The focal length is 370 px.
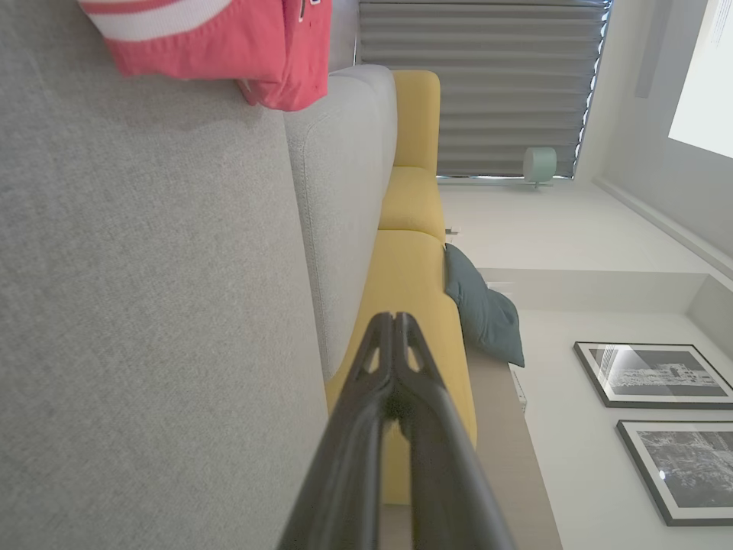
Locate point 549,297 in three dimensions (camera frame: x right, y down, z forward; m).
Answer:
(1.066, 0.130, 2.108)

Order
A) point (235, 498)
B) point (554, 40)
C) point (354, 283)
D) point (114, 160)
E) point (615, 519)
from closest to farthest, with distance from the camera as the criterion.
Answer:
point (114, 160) < point (235, 498) < point (354, 283) < point (615, 519) < point (554, 40)

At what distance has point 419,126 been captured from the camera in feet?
8.859

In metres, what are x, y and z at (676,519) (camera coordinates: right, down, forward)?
(0.976, 0.772, 1.039)

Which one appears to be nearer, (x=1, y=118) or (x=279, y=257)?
(x=1, y=118)

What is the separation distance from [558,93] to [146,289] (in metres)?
3.982

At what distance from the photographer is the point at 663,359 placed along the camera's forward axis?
1.692 meters

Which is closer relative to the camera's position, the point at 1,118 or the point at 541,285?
the point at 1,118

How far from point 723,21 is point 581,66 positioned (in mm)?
1089

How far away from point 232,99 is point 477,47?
11.909ft

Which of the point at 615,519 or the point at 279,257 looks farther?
the point at 615,519

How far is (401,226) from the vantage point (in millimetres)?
1824

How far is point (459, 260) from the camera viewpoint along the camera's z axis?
4.947 feet

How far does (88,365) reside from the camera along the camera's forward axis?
151 millimetres

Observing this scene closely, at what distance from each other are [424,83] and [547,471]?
2.436 metres

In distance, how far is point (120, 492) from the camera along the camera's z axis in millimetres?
166

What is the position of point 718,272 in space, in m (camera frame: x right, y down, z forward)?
(1.993, -0.020, 1.934)

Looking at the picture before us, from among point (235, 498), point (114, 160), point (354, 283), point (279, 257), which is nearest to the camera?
point (114, 160)

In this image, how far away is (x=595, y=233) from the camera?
2453 millimetres

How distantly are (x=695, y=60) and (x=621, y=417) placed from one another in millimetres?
2514

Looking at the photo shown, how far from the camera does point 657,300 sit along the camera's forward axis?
2.038m

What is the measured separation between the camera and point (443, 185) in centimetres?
353.6

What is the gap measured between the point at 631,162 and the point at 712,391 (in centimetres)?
231.9
